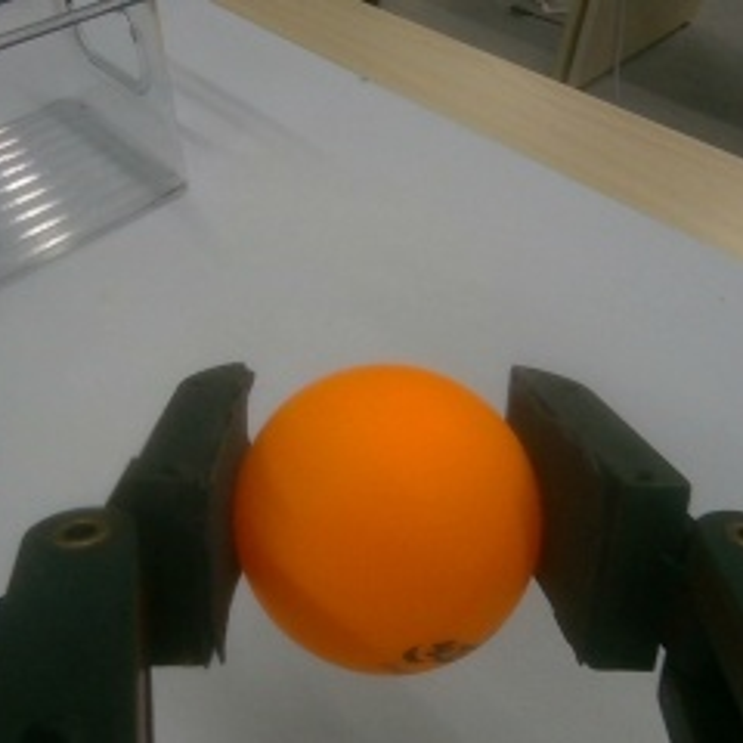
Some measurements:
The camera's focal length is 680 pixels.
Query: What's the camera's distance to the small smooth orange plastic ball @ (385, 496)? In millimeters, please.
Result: 64 millimeters
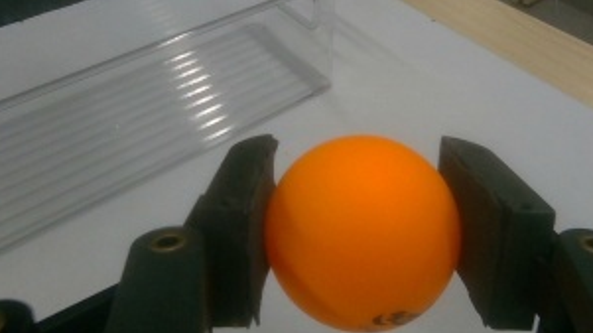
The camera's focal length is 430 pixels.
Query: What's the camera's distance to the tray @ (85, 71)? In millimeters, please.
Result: 168 millimeters
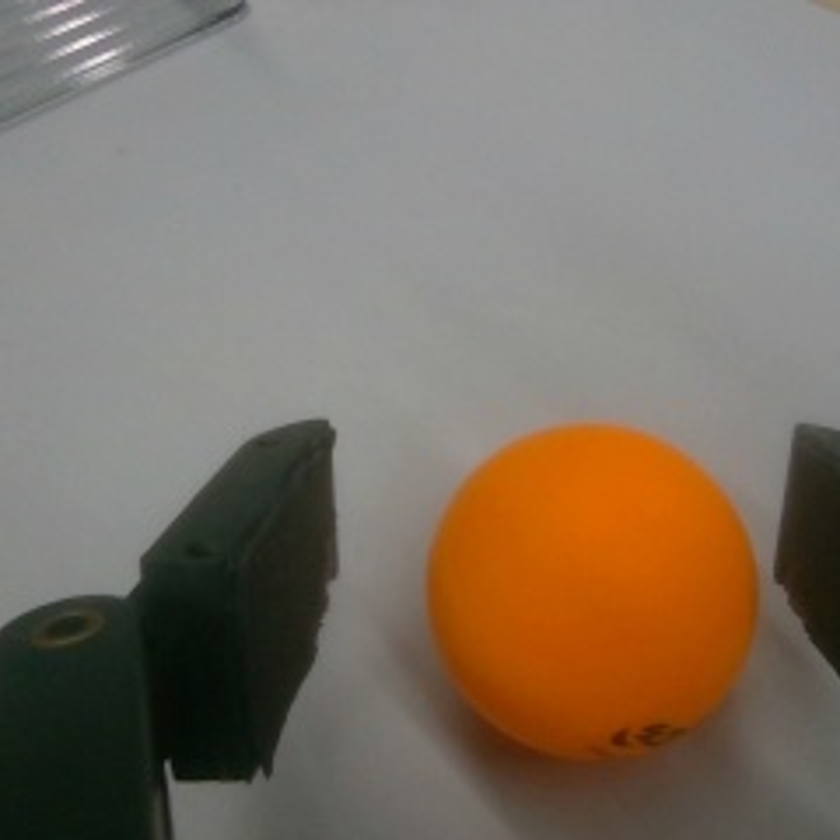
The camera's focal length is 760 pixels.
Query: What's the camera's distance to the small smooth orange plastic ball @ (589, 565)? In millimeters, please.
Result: 82 millimeters
